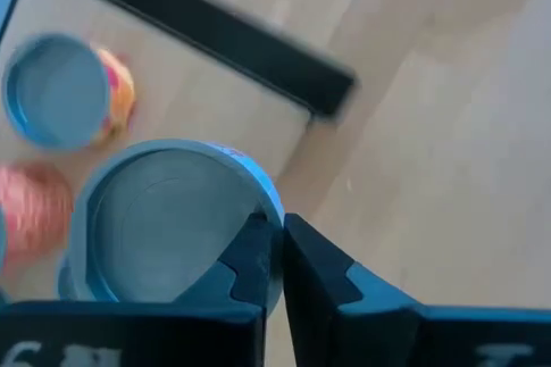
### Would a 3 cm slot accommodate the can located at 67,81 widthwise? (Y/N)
N

